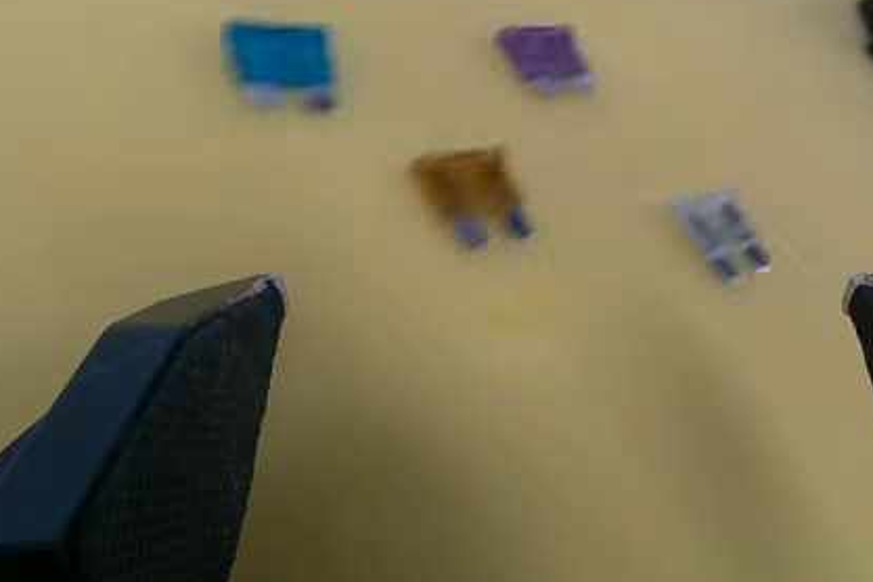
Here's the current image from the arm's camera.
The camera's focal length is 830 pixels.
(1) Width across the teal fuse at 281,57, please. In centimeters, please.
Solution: 2.0 cm
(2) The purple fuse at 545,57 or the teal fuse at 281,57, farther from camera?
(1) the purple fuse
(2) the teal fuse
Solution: (1) the purple fuse
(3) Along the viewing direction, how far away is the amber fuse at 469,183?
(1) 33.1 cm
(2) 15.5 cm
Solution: (2) 15.5 cm
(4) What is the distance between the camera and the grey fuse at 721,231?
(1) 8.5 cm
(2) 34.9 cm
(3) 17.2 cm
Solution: (3) 17.2 cm
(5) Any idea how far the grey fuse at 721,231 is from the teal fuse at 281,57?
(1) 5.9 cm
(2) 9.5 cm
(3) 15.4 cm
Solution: (2) 9.5 cm
